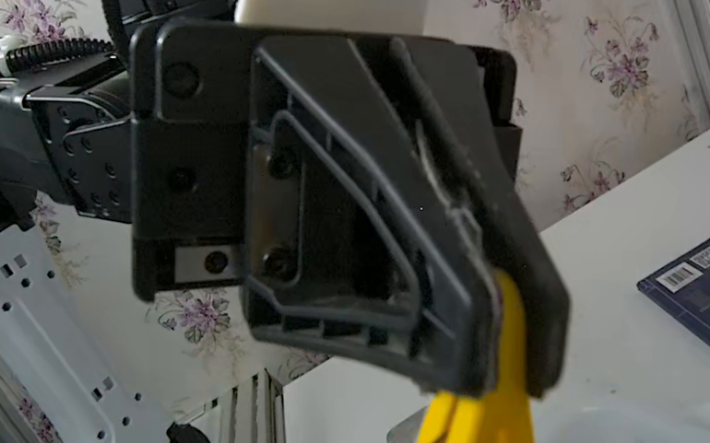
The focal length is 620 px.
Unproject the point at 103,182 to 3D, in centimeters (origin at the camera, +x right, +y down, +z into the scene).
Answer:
(-10.5, -1.7, 27.0)

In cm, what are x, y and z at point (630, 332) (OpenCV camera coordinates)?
(26.0, 9.5, 57.9)

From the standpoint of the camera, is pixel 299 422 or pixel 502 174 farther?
pixel 299 422

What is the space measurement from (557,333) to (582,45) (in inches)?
32.55

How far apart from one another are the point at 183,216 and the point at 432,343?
7.9 centimetres

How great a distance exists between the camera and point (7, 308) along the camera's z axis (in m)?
0.454

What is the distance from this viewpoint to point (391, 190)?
0.348 feet

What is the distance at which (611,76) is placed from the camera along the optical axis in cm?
84.7

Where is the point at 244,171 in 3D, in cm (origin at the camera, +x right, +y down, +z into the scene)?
(-2.7, -1.2, 15.6)

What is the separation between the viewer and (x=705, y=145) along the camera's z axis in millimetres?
779

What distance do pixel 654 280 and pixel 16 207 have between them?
0.562 m

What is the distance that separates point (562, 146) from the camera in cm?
86.6

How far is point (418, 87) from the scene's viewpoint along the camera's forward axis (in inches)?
5.33

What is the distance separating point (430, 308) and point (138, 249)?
0.085 meters

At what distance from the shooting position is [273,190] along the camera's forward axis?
0.141 m

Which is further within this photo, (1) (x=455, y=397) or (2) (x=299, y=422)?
(2) (x=299, y=422)

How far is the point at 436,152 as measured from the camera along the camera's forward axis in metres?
0.127

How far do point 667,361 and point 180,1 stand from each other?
0.493 meters

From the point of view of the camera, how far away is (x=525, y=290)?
9.8 centimetres

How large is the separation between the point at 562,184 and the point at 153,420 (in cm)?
61.6
